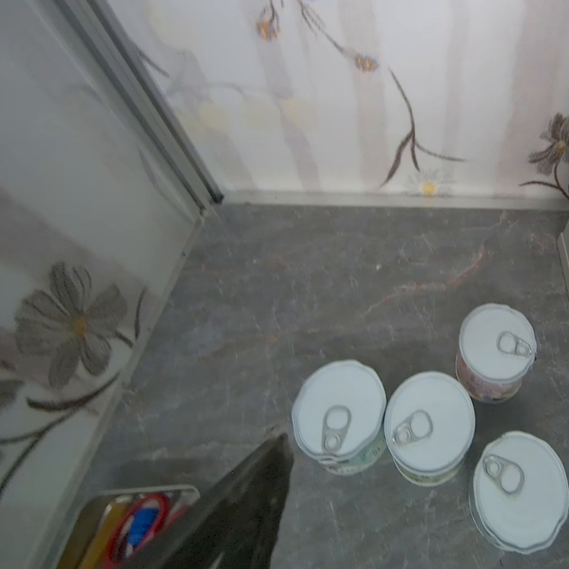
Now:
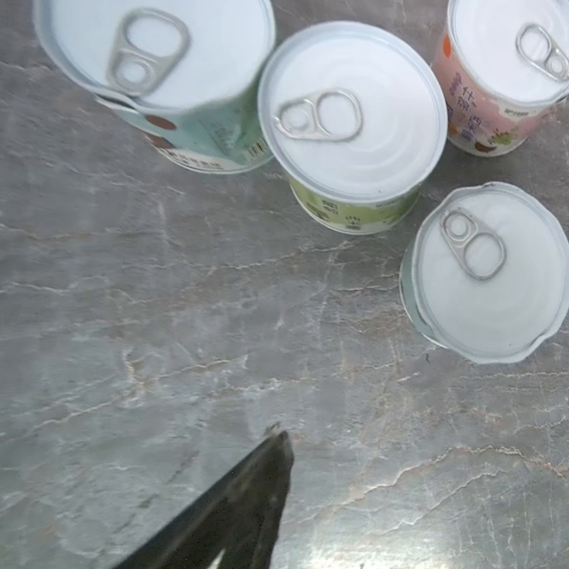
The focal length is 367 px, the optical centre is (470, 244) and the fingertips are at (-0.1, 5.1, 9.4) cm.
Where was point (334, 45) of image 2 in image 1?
[412, 389]
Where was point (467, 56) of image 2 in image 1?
[473, 365]
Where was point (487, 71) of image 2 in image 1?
[486, 368]
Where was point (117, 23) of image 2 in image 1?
[322, 420]
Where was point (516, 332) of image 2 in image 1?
[546, 525]
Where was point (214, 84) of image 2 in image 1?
[364, 433]
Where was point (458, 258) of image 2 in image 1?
[497, 484]
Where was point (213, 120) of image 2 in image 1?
[364, 450]
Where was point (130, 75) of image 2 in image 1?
[330, 444]
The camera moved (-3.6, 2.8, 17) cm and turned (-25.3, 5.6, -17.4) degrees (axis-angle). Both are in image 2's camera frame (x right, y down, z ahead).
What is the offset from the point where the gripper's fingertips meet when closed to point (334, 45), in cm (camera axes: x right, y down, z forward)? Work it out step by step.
Same point in image 1: (412, 389)
Lens distortion: small, but non-square pixels can throw off triangulation
Depth ≈ 15.3 cm
Right of the camera ≈ -5.7 cm
Down from the camera ≈ -7.8 cm
Offset = (right, down, depth) − fingertips = (-5.7, -7.8, 15.3) − (-0.1, 5.1, 9.4) = (-5.6, -12.9, 5.9) cm
If I closed now, would that point be between the fingertips? no
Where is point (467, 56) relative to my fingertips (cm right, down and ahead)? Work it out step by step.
Same point in image 1: (473, 365)
Lens distortion: small, but non-square pixels can throw off triangulation
Depth ≈ 17.5 cm
Right of the camera ≈ -0.2 cm
Down from the camera ≈ -8.4 cm
Offset = (right, down, depth) − fingertips = (-0.2, -8.4, 17.5) − (-0.1, 5.1, 9.4) = (-0.1, -13.5, 8.1) cm
If I closed now, would that point be between the fingertips? no
